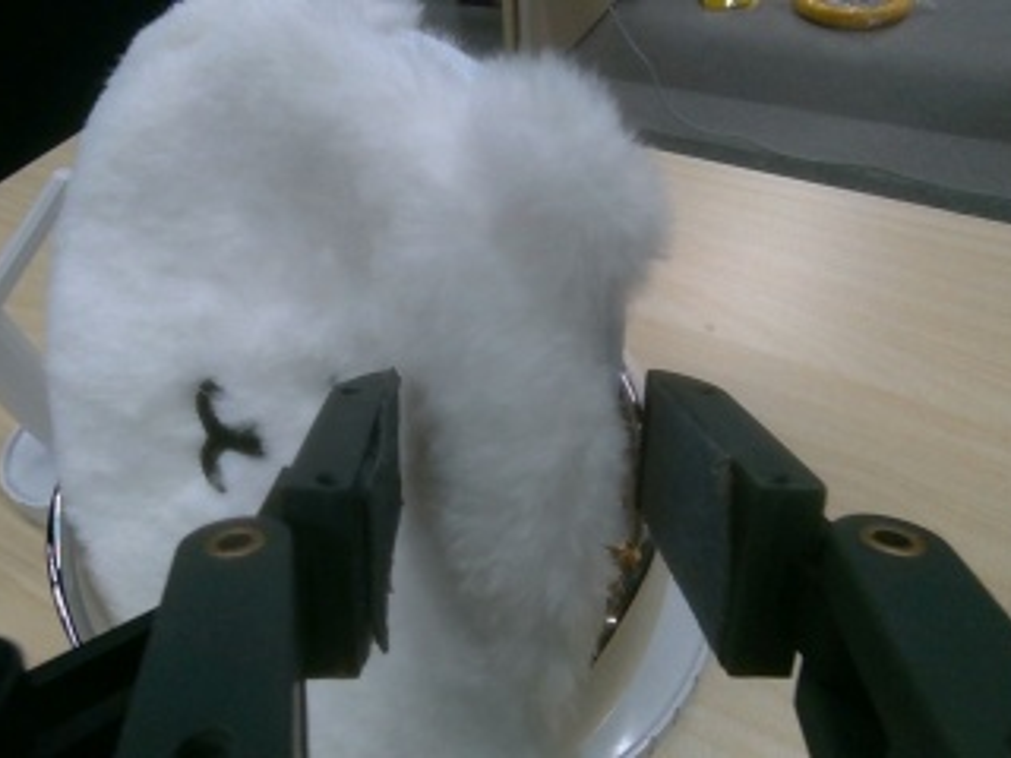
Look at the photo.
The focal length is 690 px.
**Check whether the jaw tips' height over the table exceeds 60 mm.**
yes

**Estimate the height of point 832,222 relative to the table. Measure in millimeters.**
0

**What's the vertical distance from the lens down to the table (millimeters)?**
210

